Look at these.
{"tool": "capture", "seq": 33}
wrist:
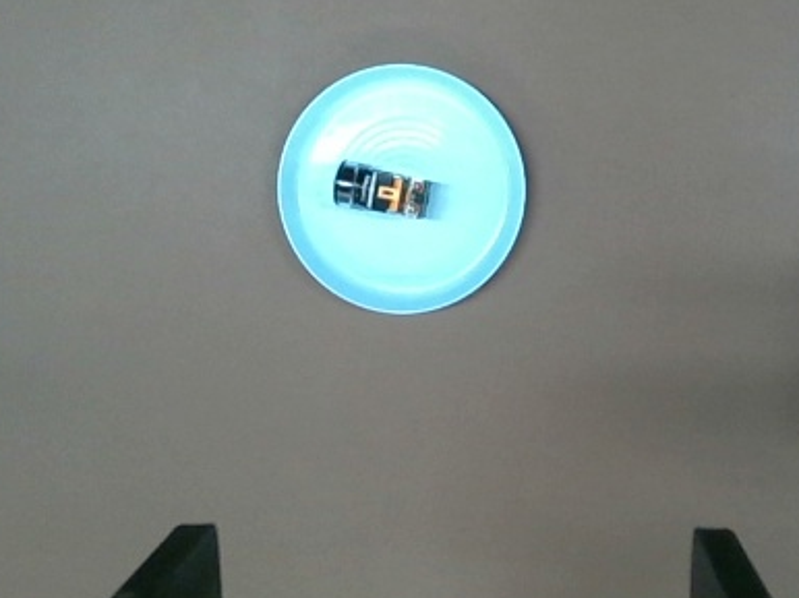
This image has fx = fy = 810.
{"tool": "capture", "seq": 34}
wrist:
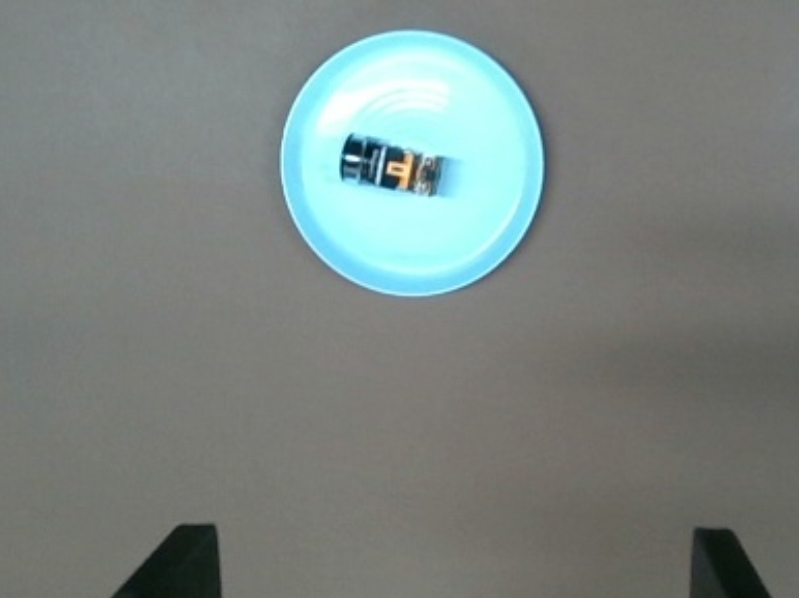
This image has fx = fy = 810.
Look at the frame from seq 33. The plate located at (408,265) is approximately 187 mm in width.
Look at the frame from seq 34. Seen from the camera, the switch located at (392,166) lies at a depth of 550 mm.
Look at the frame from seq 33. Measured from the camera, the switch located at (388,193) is 592 mm away.
